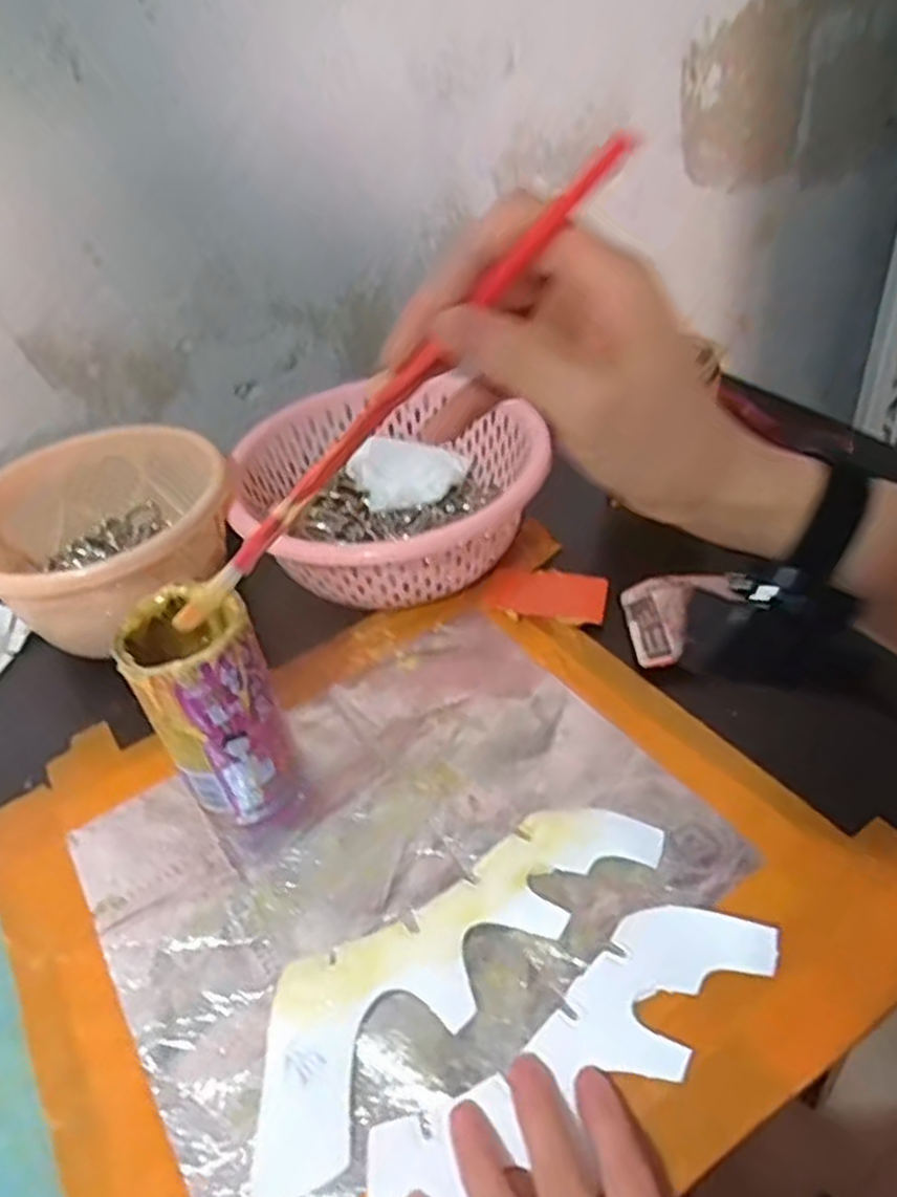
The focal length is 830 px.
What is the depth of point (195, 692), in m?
0.41
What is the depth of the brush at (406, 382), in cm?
31.5
